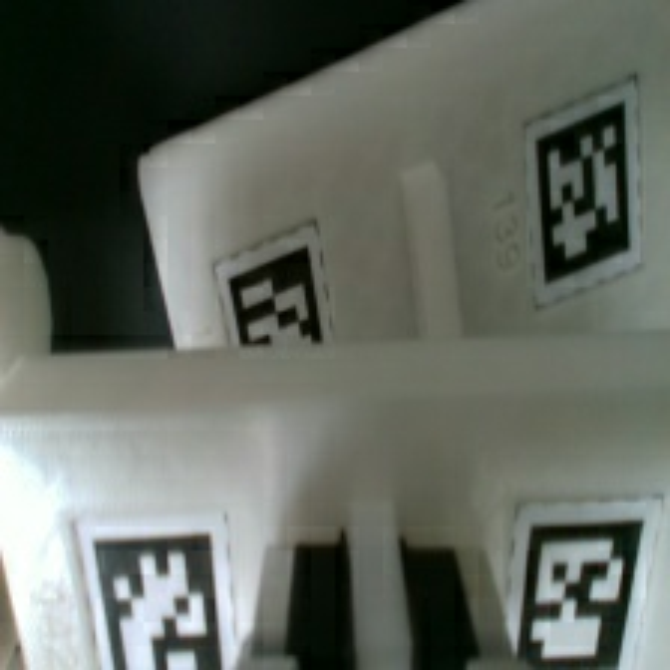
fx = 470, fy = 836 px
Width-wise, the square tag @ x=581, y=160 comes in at twenty-five millimetres.
